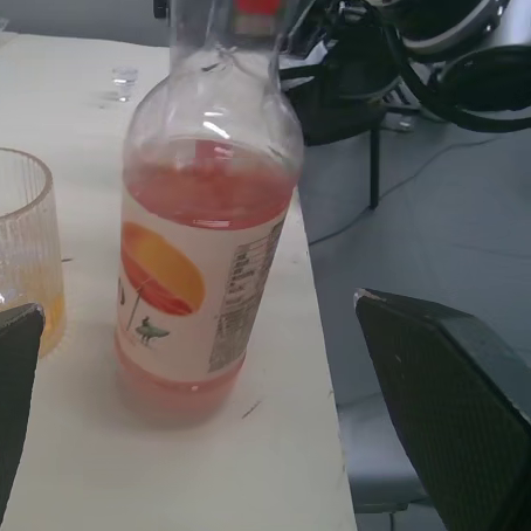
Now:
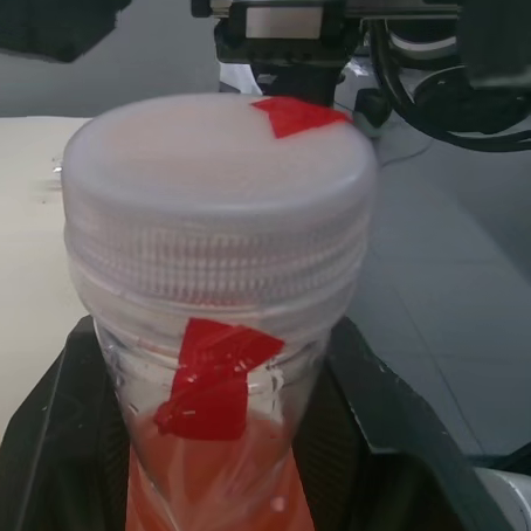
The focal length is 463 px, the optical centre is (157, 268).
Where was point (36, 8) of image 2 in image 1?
out of view
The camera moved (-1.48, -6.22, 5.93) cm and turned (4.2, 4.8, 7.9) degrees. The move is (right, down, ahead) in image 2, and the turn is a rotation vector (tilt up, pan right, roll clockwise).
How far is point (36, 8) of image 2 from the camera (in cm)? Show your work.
Same point in image 1: out of view, so can't triangulate
Depth by eye ≈ 8.2 cm
